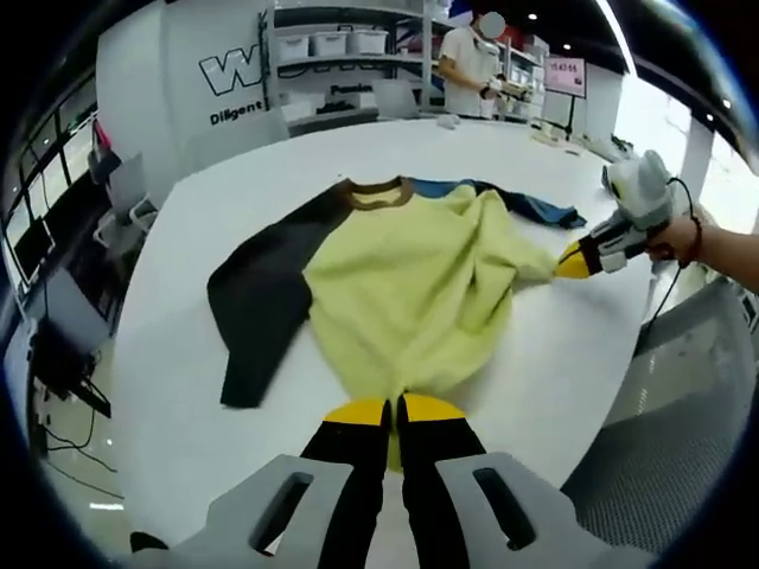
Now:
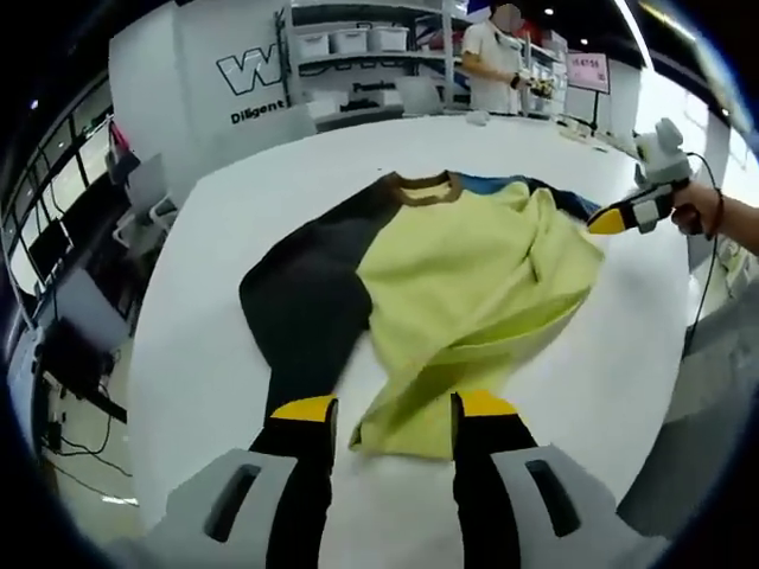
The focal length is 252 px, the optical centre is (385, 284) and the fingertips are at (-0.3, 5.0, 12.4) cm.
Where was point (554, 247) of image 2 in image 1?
[495, 247]
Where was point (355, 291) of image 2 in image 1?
[300, 288]
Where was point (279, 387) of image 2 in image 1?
[235, 378]
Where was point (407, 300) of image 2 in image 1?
[345, 296]
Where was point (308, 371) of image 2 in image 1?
[259, 360]
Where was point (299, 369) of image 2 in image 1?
[252, 358]
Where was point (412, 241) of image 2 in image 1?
[358, 243]
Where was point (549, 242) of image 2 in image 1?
[490, 242]
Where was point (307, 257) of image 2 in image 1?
[264, 259]
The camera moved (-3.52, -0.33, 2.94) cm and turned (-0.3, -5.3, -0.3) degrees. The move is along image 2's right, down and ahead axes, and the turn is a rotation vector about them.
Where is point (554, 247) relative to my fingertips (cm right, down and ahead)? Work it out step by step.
Same point in image 1: (495, 247)
Lens distortion: too large to triangulate
Estimated depth ≈ 24.6 cm
Right of the camera ≈ 19.9 cm
Down from the camera ≈ -4.4 cm
Offset = (right, down, depth) - fingertips = (19.9, -4.4, 24.6) - (-0.3, 5.0, 12.4) = (20.2, -9.4, 12.2) cm
Between the fingers? no
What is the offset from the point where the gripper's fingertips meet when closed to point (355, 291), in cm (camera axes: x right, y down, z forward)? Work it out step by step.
Same point in image 1: (300, 288)
Lens distortion: too large to triangulate
Estimated depth ≈ 22.2 cm
Right of the camera = (x - centre x) · depth / focal length = (355 - 385) · 22.2 / 252 = -2.6 cm
Down from the camera = (y - centre y) · depth / focal length = (291 - 284) · 22.2 / 252 = 0.6 cm
Offset = (right, down, depth) - fingertips = (-2.6, 0.6, 22.2) - (-0.3, 5.0, 12.4) = (-2.3, -4.4, 9.8) cm
Between the fingers? no
